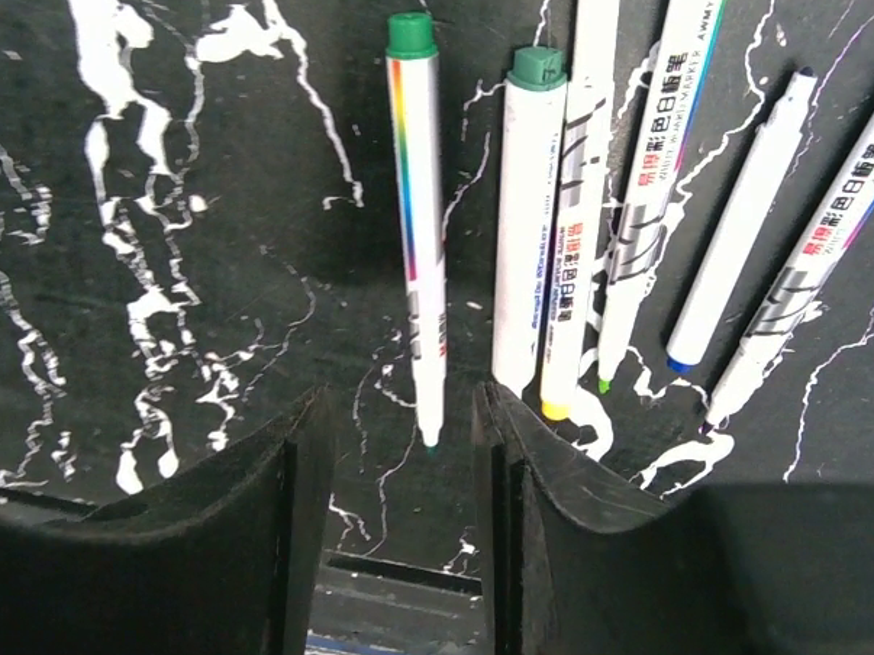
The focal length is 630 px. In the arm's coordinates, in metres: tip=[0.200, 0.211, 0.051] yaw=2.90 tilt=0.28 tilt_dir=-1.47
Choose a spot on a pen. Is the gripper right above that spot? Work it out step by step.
Pen: at (409, 26)
Going straight down, the gripper lands at: (416, 323)
Error right in the picture: about -0.001 m
Error up in the picture: about 0.076 m
Picture right, in the arm's axes = (cos(yaw), sin(yaw)) = (cos(2.90), sin(2.90)) = (-0.971, 0.239)
Picture up, in the arm's axes = (-sin(yaw), cos(yaw)) = (-0.239, -0.971)
Move = error right * picture right + error up * picture up = -0.001 * (-0.971, 0.239) + 0.076 * (-0.239, -0.971) = (-0.017, -0.074) m
New position = tip + move = (0.200, 0.211) + (-0.017, -0.074) = (0.183, 0.137) m
Length of the move = sqrt((-0.017)^2 + (-0.074)^2) = 0.076 m
Lined up (within 0.02 m)? 0.076 >= 0.02, so no
